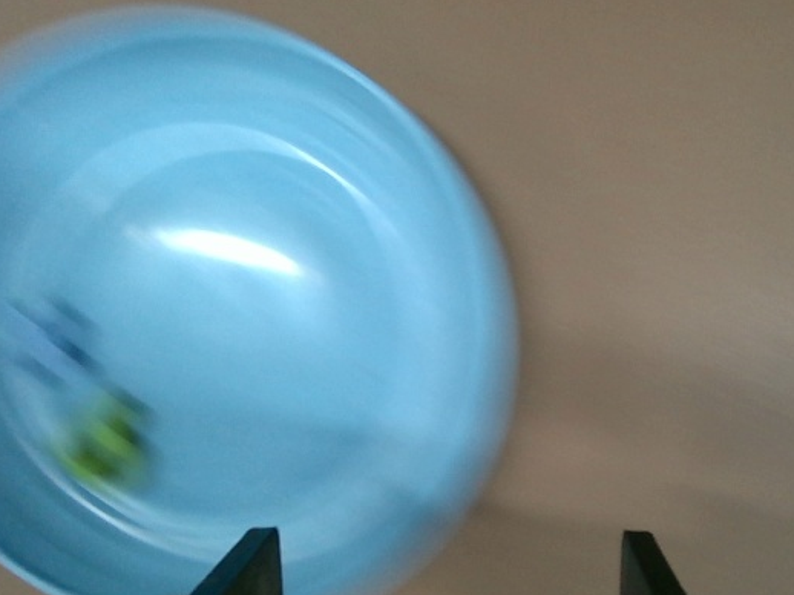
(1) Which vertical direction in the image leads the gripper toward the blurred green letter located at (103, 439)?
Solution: up
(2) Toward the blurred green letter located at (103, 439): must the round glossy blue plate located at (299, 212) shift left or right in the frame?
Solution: left
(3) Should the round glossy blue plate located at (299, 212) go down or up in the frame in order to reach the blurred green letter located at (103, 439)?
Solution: down
